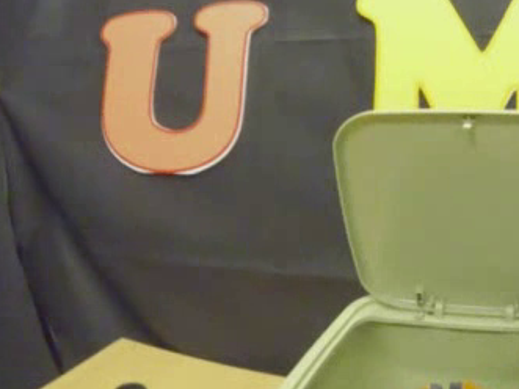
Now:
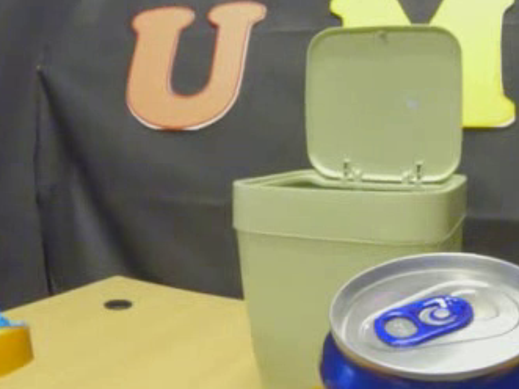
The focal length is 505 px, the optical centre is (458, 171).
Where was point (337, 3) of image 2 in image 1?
[367, 3]
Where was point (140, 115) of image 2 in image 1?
[122, 155]
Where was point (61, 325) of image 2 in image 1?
out of view
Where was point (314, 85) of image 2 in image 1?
[367, 182]
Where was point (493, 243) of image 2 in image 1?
out of view
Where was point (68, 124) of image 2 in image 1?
[41, 164]
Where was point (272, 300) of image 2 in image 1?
out of view
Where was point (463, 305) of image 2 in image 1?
out of view
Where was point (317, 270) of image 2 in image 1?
out of view
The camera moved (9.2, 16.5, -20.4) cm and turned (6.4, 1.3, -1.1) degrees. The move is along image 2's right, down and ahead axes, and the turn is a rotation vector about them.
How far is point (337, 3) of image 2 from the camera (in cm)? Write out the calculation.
Same point in image 1: (367, 3)
Lens distortion: too large to triangulate
Depth ≈ 89.6 cm
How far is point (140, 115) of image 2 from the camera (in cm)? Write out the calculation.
Same point in image 1: (122, 155)
Lens distortion: too large to triangulate
Depth ≈ 88.1 cm
